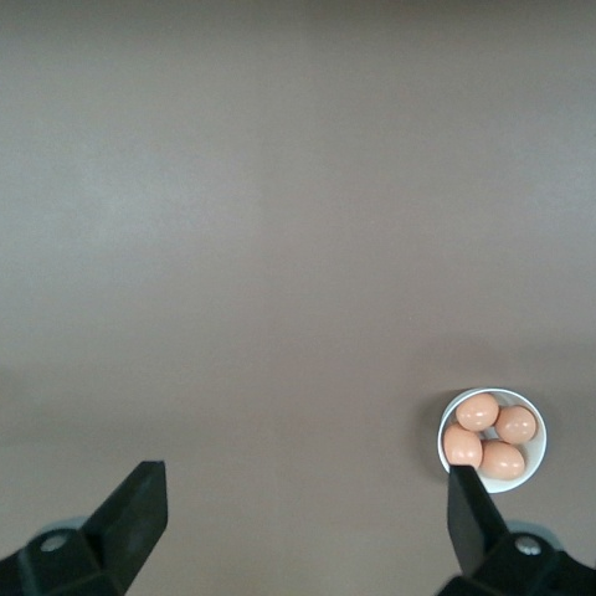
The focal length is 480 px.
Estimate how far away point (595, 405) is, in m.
0.562
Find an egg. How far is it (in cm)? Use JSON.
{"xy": [460, 443], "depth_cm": 51.9}
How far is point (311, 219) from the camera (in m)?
0.546
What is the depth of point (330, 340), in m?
0.559
